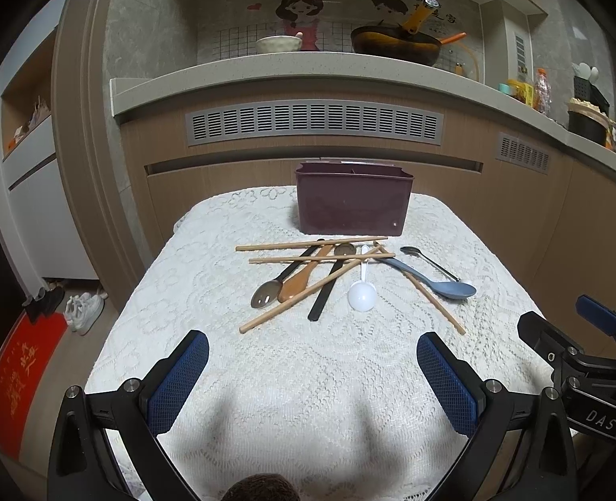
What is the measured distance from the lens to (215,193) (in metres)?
0.56

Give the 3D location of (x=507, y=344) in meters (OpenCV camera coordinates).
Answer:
(0.237, 0.109, 0.203)

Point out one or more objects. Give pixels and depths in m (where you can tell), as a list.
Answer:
- white plastic spoon [363,294]: 0.281 m
- metal slotted spoon [265,294]: 0.289 m
- kitchen counter [311,72]: 0.402 m
- dark maroon utensil box [353,200]: 0.379 m
- blue spoon [438,287]: 0.289 m
- lace-covered table [311,368]

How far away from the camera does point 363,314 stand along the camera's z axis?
10.46 inches

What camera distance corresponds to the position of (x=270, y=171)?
1.775 feet

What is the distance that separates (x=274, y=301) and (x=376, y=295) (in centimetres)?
12.3

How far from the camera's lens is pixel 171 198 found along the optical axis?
1.840ft

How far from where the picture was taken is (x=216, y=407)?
0.17 metres

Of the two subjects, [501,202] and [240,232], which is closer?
[240,232]

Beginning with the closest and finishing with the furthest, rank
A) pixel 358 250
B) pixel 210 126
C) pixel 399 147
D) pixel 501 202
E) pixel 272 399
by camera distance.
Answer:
pixel 272 399 → pixel 358 250 → pixel 210 126 → pixel 399 147 → pixel 501 202

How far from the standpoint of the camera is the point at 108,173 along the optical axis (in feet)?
1.39

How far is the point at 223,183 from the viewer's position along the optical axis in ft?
1.80

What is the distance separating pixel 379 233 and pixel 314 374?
27.3 cm

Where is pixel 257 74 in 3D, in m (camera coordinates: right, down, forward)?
(-0.103, -0.358, 0.399)

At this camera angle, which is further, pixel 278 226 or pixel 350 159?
pixel 350 159

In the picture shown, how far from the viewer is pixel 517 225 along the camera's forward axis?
61.7 cm

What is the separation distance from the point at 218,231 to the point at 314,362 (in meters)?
0.31

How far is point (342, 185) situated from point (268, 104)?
0.886 feet
